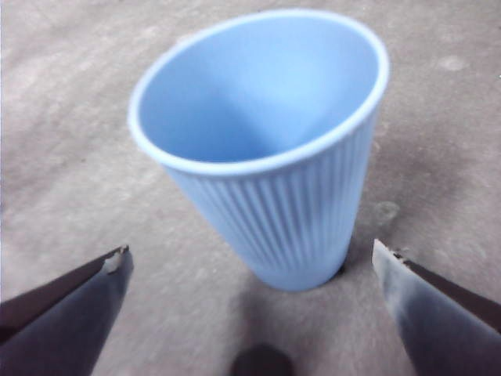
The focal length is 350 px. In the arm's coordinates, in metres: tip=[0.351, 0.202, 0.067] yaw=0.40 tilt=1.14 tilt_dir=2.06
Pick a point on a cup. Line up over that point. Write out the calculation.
Cup: at (256, 113)
Where the gripper would land: (256, 255)
Gap right in the image: about 0.004 m
Gap up in the image: about 0.056 m
Image right, in the arm's axes = (cos(yaw), sin(yaw)) = (cos(0.40), sin(0.40)) = (0.921, 0.389)
Image up, in the arm's axes = (-sin(yaw), cos(yaw)) = (-0.389, 0.921)
Move = gap right * image right + gap up * image up = 0.004 * (0.921, 0.389) + 0.056 * (-0.389, 0.921) = (-0.018, 0.053) m
Target = tip + move = (0.351, 0.202) + (-0.018, 0.053) = (0.333, 0.255) m
Length of the move = sqrt((-0.018)^2 + 0.053^2) = 0.056 m
Lined up before moving (within 0.02 m)? 0.056 >= 0.02, so no
